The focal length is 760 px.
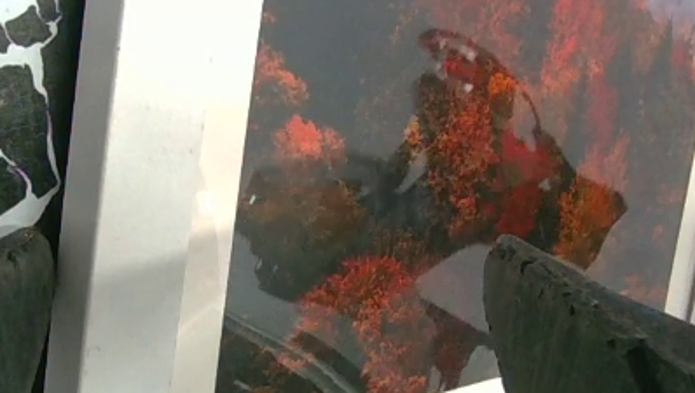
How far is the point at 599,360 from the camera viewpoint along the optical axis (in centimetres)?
10.0

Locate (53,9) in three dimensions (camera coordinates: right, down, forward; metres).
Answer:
(-0.056, -0.036, 0.138)

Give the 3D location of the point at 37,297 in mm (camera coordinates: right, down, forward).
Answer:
(-57, 19, 136)

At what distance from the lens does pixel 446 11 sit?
211 millimetres

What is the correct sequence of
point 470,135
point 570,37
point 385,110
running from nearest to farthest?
point 385,110
point 470,135
point 570,37

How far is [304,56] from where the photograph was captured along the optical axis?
17.7 centimetres

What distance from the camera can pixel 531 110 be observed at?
251 mm

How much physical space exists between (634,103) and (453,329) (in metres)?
0.12

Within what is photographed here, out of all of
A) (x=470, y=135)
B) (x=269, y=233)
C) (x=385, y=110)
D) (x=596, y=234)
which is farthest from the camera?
(x=596, y=234)

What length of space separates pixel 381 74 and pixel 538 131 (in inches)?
3.17

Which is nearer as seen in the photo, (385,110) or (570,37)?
(385,110)

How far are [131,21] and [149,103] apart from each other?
0.02m

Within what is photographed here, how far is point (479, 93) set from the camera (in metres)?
0.23

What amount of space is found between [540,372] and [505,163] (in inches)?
5.23

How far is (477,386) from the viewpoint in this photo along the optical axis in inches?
10.25

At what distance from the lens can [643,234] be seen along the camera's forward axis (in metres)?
0.33

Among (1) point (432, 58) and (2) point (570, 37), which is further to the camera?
(2) point (570, 37)

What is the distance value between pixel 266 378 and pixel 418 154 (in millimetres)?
74

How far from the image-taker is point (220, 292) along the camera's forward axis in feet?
0.57

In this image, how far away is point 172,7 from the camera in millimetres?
143

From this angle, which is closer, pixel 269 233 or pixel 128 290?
pixel 128 290

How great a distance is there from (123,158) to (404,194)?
9.3 cm

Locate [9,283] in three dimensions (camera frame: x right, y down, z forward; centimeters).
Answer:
(-5.6, 1.4, 12.0)
